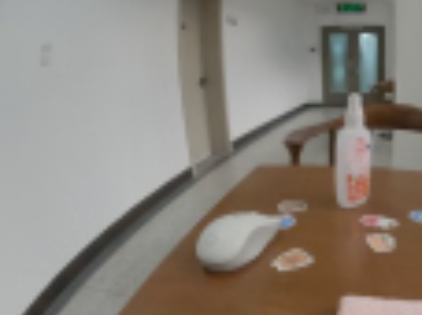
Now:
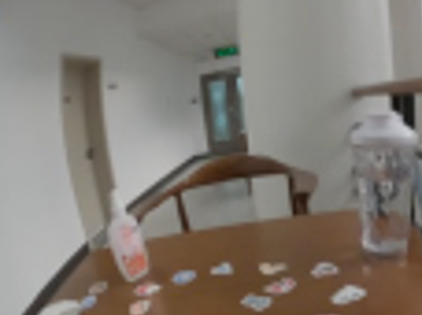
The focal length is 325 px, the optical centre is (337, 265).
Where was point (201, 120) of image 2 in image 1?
[319, 69]
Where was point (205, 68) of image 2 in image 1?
[327, 20]
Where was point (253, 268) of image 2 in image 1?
out of view
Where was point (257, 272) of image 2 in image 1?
out of view
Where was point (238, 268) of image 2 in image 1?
out of view
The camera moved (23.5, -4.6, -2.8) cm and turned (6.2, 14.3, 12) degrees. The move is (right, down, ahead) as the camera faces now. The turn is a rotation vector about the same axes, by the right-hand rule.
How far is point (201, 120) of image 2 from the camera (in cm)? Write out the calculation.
In image 1: (319, 69)
Lens distortion: too large to triangulate
Depth by eye ≈ 622.3 cm
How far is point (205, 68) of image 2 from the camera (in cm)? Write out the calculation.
In image 1: (327, 20)
Lens distortion: too large to triangulate
Depth by eye ≈ 570.7 cm
